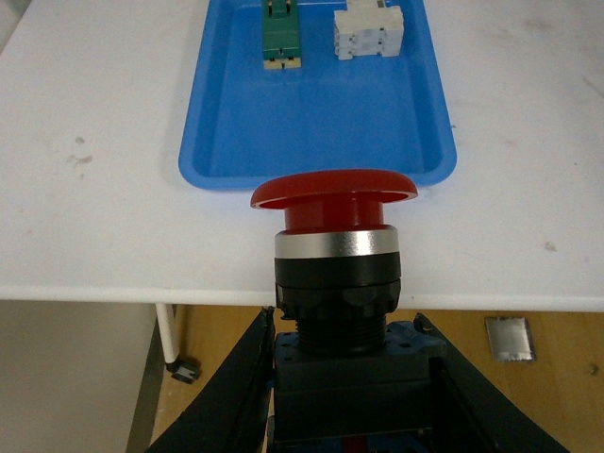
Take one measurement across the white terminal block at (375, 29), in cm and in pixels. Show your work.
Real size: about 7.7 cm
Edges: (334, 29), (403, 29)
Size in pixels = 403 - 334 = 69 px
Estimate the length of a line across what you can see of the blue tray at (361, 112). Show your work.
Real size: about 25.8 cm
Edges: (192, 94), (443, 94)
Size in pixels = 443 - 192 = 251 px
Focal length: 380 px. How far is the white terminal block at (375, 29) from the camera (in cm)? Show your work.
Distance = focal length * real size / size in pixels = 380 * 7.7 / 69 = 42.4 cm
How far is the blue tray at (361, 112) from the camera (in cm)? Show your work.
Distance = focal length * real size / size in pixels = 380 * 25.8 / 251 = 39.1 cm
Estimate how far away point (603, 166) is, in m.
0.373
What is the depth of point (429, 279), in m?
0.329
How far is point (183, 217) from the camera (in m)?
0.369
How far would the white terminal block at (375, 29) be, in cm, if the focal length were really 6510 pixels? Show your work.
Distance = focal length * real size / size in pixels = 6510 * 7.7 / 69 = 726.5 cm
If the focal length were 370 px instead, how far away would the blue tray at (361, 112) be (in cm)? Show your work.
Distance = focal length * real size / size in pixels = 370 * 25.8 / 251 = 38.0 cm
